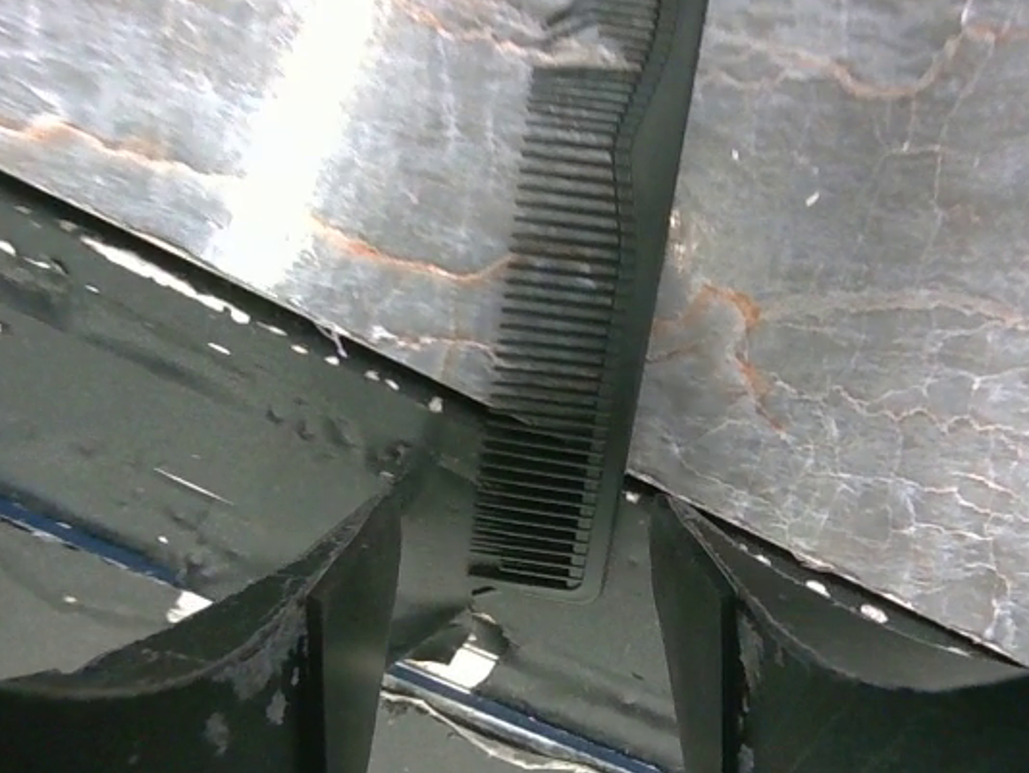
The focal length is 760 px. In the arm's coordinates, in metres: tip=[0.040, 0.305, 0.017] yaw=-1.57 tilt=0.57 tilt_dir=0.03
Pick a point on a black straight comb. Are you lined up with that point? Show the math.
Black straight comb: at (606, 128)
Going straight down, the gripper lands at: (527, 500)
Error right in the picture ≈ 0.014 m
Error up in the picture ≈ 0.072 m
Picture right, in the arm's axes = (cos(yaw), sin(yaw)) = (cos(-1.57), sin(-1.57)) = (0.001, -1.000)
Picture up, in the arm's axes = (-sin(yaw), cos(yaw)) = (1.000, 0.001)
Move = error right × picture right + error up × picture up = 0.014 × (0.001, -1.000) + 0.072 × (1.000, 0.001) = (0.072, -0.014) m
New position = tip + move = (0.040, 0.305) + (0.072, -0.014) = (0.112, 0.291) m
Distance to move = √(0.072² + (-0.014)²) = 0.073 m
Lined up (within 0.02 m)? 0.073 ≥ 0.02, so no
